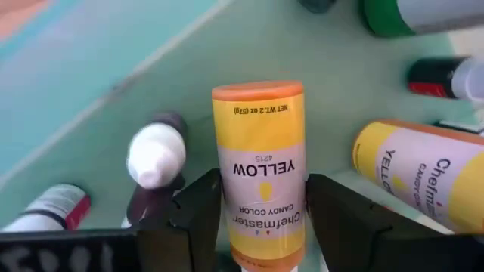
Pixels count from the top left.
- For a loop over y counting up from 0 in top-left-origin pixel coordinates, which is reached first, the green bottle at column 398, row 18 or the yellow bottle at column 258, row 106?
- the green bottle
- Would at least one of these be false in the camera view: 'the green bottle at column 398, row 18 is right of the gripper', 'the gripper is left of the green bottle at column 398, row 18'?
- no
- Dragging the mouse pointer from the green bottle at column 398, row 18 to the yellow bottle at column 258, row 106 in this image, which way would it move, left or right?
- left
